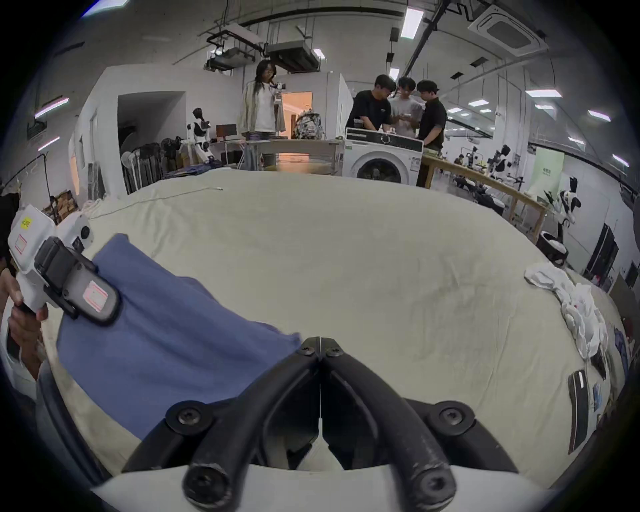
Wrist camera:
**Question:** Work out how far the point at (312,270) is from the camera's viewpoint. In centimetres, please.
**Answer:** 28.7 cm

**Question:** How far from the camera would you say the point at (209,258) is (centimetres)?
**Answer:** 29.5 cm

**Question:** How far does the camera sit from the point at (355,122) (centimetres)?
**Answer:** 151.2 cm

